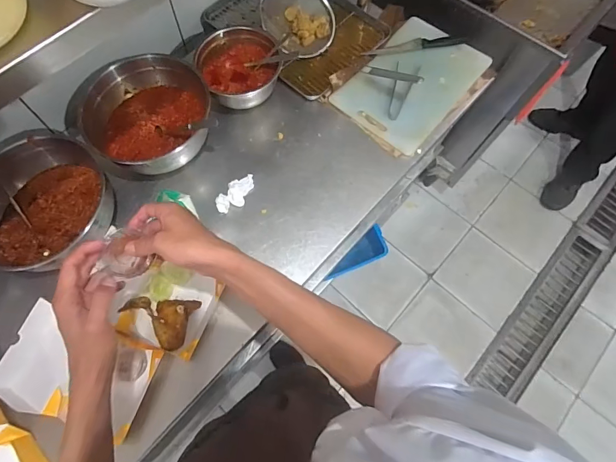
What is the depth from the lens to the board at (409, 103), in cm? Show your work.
Edges: (372, 138), (467, 45)
True size across the line of sight ≈ 31.2 cm
Apparent size = √((467 − 372)² + (138 − 45)²) = 133 px
Focal length ≈ 390 px
Distance = focal length × true size ÷ apparent size = 390 × 31.2 ÷ 133 = 91.5 cm
